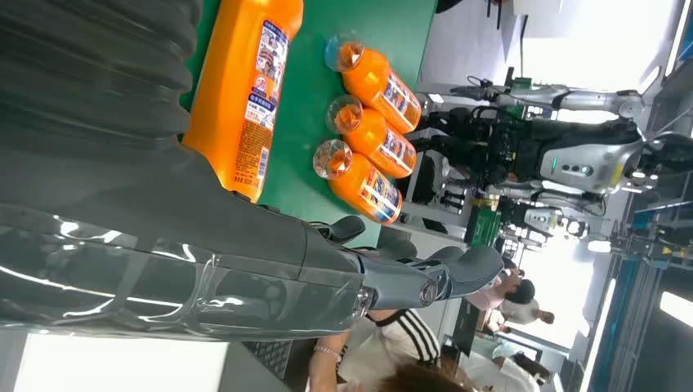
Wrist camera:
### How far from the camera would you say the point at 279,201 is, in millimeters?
538 millimeters

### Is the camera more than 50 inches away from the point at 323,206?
no

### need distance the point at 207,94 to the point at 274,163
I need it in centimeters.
18.9 centimeters

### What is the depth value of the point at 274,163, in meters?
0.510 meters

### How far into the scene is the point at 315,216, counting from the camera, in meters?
0.636 meters

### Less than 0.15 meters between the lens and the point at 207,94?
no

